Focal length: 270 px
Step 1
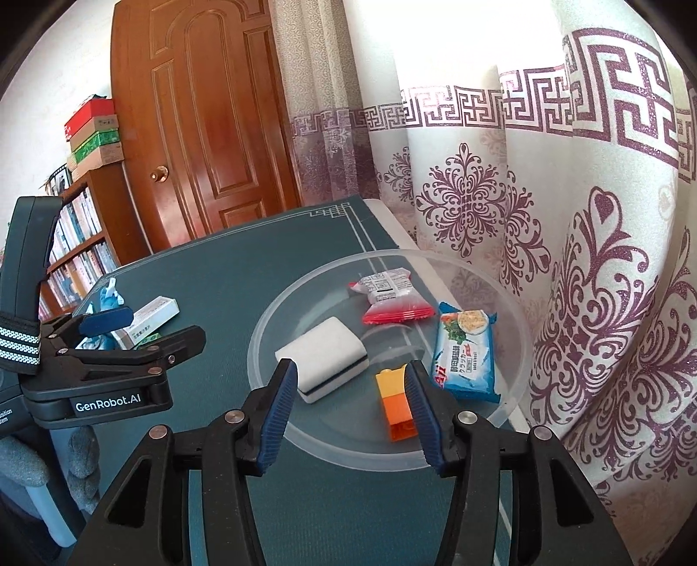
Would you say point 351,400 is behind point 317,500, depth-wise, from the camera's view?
Yes

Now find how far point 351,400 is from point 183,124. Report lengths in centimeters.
~114.5 centimetres

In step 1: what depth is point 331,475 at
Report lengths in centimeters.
~14.6 centimetres

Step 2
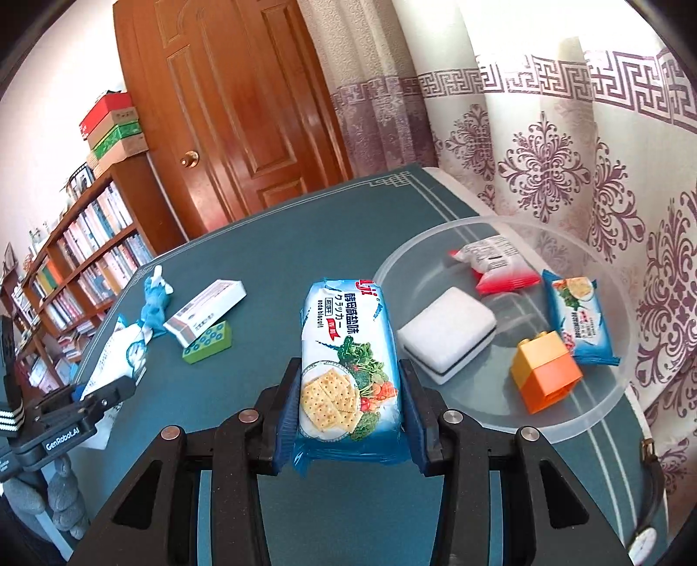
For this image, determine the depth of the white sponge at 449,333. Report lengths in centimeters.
~16.8 centimetres

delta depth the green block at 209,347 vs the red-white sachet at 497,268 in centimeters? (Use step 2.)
~4.9 centimetres

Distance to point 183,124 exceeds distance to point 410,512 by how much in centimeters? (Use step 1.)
~63.2 centimetres

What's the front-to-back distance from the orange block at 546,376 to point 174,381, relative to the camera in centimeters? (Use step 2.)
~12.3 centimetres

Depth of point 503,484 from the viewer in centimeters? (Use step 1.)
~11.7 centimetres

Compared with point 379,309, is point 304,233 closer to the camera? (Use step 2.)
No

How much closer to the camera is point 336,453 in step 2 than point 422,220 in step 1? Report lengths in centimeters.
22.9 centimetres

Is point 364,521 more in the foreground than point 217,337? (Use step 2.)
Yes

